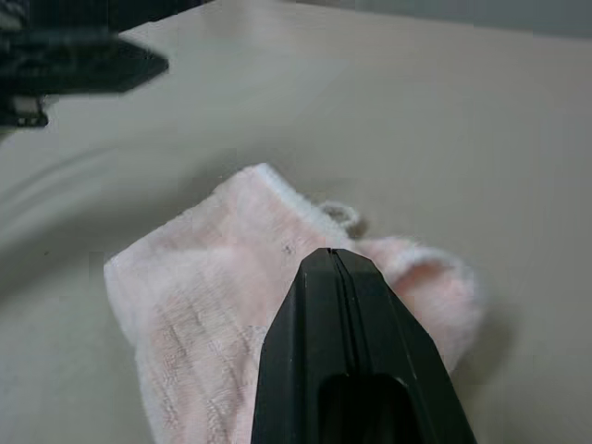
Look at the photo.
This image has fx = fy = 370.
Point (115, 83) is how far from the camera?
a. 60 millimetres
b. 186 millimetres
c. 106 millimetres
b
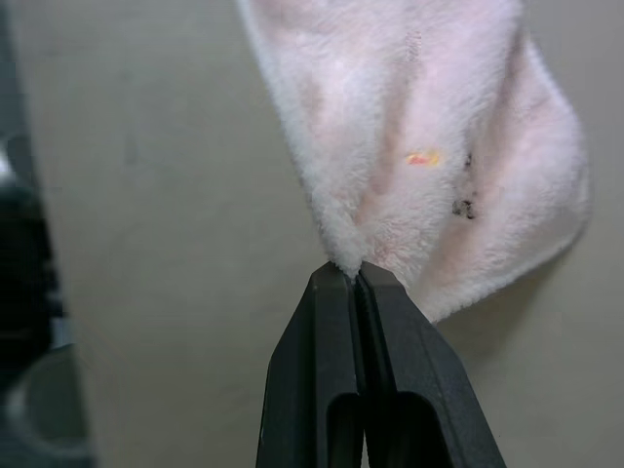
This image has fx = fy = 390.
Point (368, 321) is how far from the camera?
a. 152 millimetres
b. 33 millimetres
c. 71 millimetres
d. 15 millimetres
c
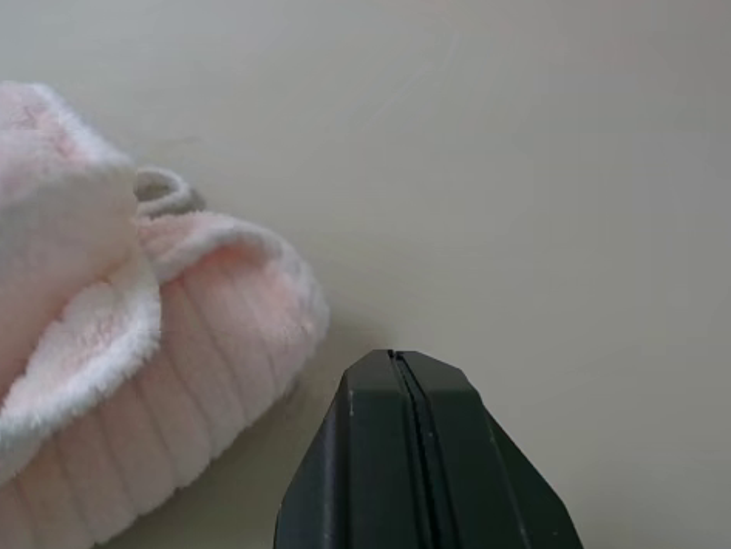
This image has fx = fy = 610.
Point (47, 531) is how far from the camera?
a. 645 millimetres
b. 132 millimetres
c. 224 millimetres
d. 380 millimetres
b
